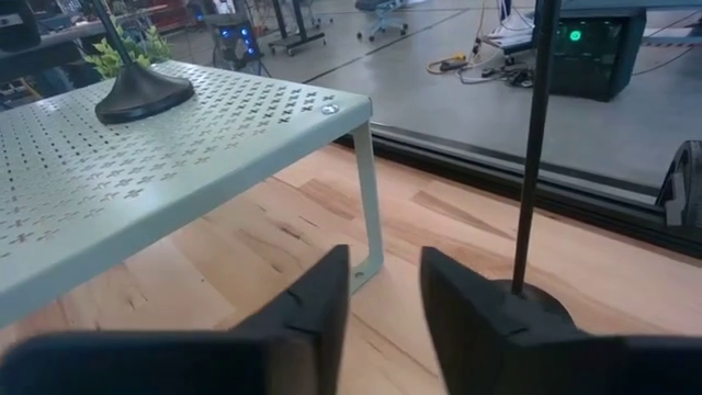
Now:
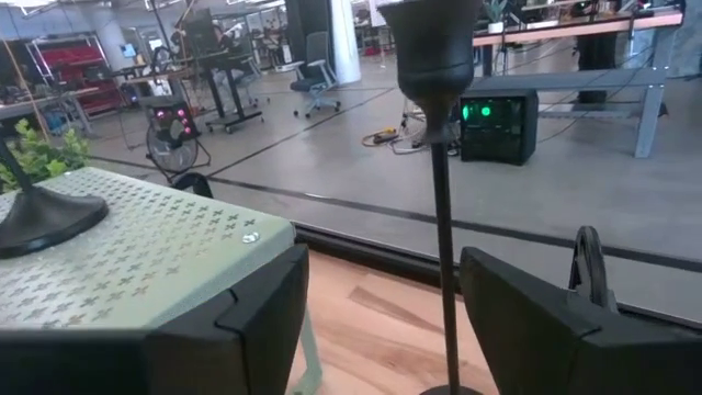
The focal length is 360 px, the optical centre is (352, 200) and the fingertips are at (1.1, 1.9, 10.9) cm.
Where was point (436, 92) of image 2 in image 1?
out of view
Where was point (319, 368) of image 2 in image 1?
[382, 255]
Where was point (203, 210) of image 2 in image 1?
[282, 89]
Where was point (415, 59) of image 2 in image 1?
out of view
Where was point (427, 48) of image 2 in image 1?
out of view
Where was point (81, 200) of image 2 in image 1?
[171, 79]
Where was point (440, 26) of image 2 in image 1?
out of view
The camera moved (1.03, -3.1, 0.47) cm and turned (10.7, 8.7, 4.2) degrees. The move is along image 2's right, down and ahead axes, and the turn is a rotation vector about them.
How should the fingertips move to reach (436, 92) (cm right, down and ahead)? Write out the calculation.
Same point in image 1: out of view, so can't triangulate
Estimated depth ~ 11.5 cm
Right of the camera = (x - centre x) * depth / focal length = (436 - 352) * 11.5 / 360 = 2.7 cm
Down from the camera = (y - centre y) * depth / focal length = (92 - 200) * 11.5 / 360 = -3.5 cm
Offset = (right, down, depth) - fingertips = (2.7, -3.5, 11.5) - (1.1, 1.9, 10.9) = (1.6, -5.4, 0.6) cm
Is that point where the fingertips would close? no
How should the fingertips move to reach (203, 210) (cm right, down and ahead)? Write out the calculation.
Same point in image 1: (282, 89)
Lens distortion: small
Without the rotation = (282, 89) rotated by (-10.7, -8.7, -4.2) degrees = (221, 164)
Shift in y = 164 - 210 = -46 px
Pixels from centre = 164 - 200 = -36 px
Depth = (focal length * move down - pixels from centre * move ahead) / shift = (360 * (-3.1) - (-36) * 0.47) / (-46) = (-1116 - (-16.92)) / (-46) = -1099.08 / (-46) = 23.9 cm
Right of the camera = (x - centre x) * depth / focal length = (203 - 352) * 23.9 / 360 = -9.9 cm
Down from the camera = (y - centre y) * depth / focal length = (210 - 200) * 23.9 / 360 = 0.7 cm
Offset = (right, down, depth) - fingertips = (-9.9, 0.7, 23.9) - (1.1, 1.9, 10.9) = (-11.0, -1.2, 13.0) cm
Is that point where the fingertips would close? no
